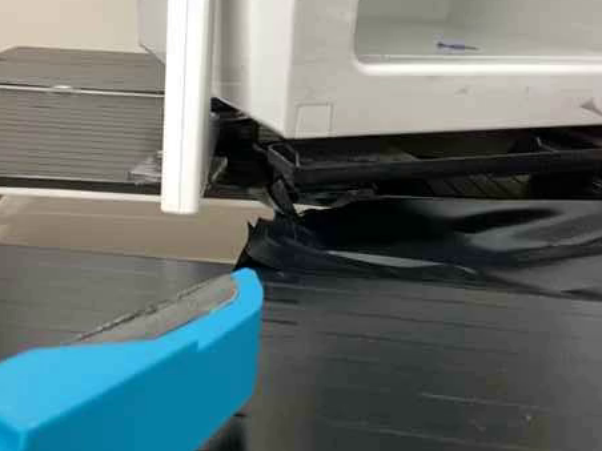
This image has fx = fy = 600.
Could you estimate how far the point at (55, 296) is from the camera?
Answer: Estimated at 238 millimeters.
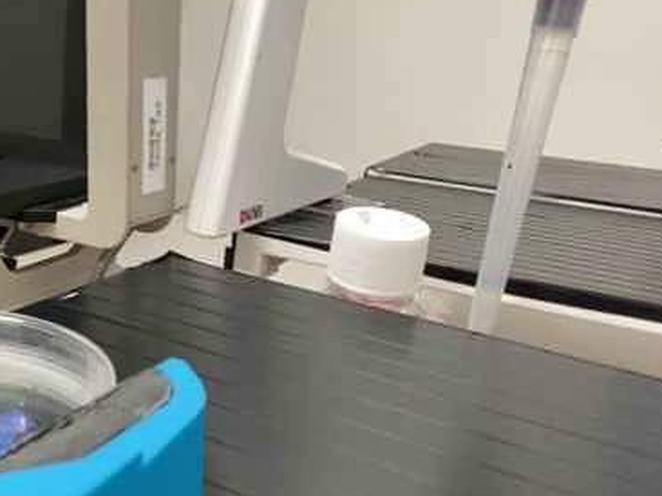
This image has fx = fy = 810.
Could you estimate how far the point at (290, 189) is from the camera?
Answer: Estimated at 468 millimeters.
